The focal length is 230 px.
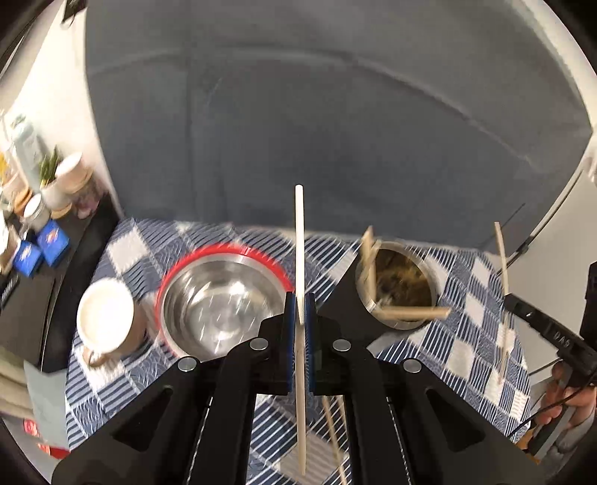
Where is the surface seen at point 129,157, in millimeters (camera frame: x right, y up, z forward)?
(-271, 138, 280)

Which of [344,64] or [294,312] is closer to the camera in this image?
[294,312]

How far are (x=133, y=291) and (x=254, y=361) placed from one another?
13.20 inches

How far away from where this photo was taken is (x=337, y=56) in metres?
0.196

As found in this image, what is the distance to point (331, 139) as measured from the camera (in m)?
0.290

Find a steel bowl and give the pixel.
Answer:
[220,298]

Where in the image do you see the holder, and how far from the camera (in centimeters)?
(397, 285), 25.9 centimeters

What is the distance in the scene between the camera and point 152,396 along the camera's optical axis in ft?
0.155

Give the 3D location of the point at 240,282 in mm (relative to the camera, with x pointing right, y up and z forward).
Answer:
(-81, -56, 315)

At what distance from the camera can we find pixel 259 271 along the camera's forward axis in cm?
31.4

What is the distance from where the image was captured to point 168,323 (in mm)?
234

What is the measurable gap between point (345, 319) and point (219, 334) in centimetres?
17.1

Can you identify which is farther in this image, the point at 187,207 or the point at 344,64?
the point at 187,207

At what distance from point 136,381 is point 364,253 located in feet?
1.112

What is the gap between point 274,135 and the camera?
0.926 feet

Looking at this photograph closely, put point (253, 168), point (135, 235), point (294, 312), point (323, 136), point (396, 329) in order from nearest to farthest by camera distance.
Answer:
point (294, 312) → point (396, 329) → point (323, 136) → point (253, 168) → point (135, 235)

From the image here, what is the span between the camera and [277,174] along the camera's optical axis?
0.333 metres

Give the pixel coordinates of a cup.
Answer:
[106,317]

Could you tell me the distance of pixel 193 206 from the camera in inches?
14.62

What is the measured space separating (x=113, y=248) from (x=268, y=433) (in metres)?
0.401
